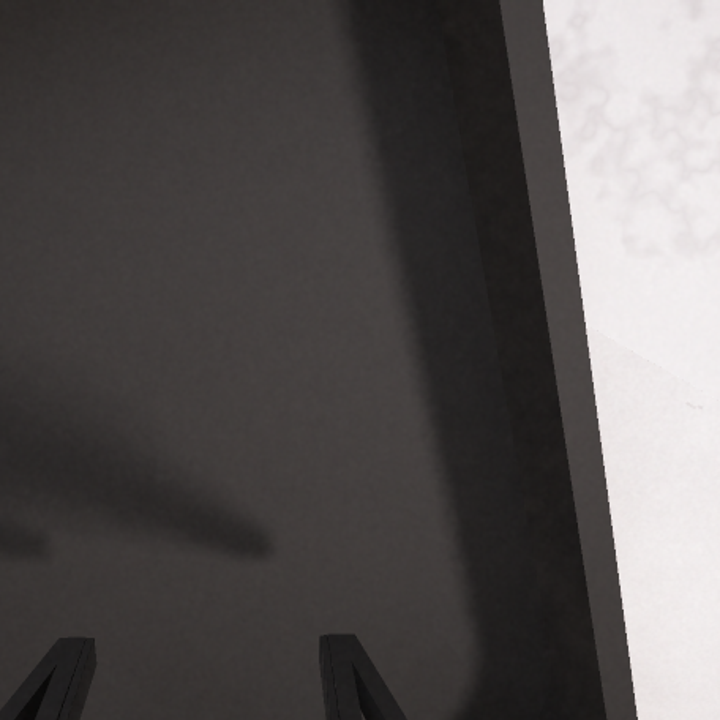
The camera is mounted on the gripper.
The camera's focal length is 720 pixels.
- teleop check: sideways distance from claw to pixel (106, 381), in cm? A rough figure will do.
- left: 2 cm
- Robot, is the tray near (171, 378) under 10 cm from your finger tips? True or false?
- true
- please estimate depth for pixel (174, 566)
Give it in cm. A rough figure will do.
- 15 cm
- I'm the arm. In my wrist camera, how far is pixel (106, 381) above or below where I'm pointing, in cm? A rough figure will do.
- up: 4 cm
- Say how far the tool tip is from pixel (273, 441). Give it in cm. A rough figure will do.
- 4 cm
